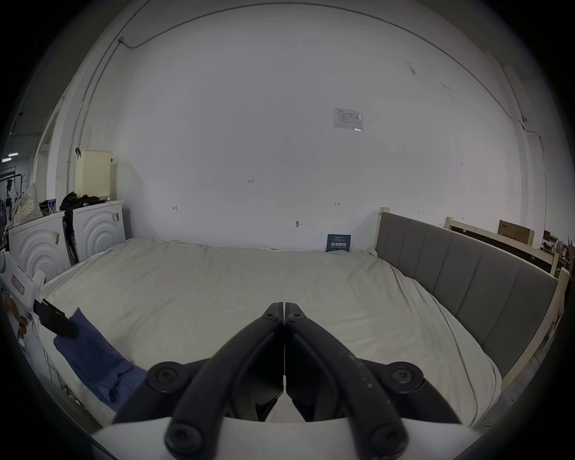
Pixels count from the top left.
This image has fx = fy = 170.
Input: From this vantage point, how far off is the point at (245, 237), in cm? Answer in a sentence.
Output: Measured from the camera, the point at (245, 237) is 121.1 centimeters away.
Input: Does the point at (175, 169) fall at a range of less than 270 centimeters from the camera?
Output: yes
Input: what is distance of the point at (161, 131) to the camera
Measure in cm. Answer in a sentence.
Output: The point at (161, 131) is at a depth of 103.3 centimeters.
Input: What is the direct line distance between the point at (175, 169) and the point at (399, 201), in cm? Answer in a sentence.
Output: Measured in 3D, the distance from the point at (175, 169) to the point at (399, 201) is 179.6 centimeters.
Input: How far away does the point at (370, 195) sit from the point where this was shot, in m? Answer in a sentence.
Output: The point at (370, 195) is at a depth of 1.137 meters.
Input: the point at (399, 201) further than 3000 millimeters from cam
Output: no
